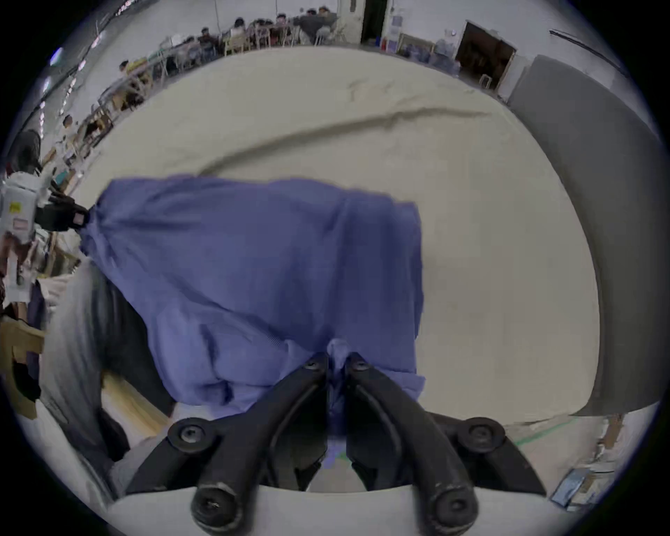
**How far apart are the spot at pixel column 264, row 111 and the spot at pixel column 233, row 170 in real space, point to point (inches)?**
Close to 6.1in.

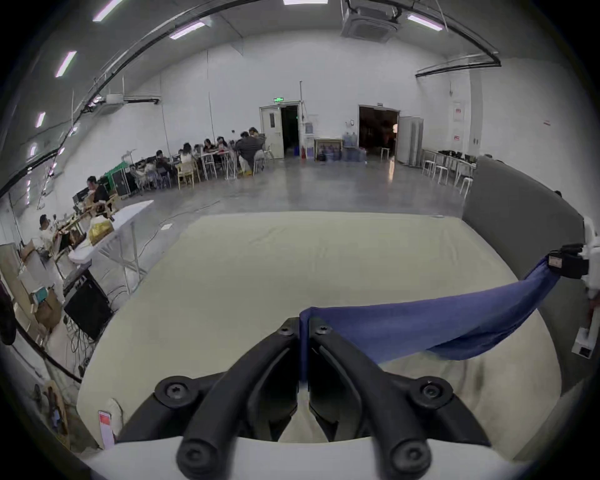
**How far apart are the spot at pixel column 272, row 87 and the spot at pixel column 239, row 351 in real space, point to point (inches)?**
Close to 279.2in.

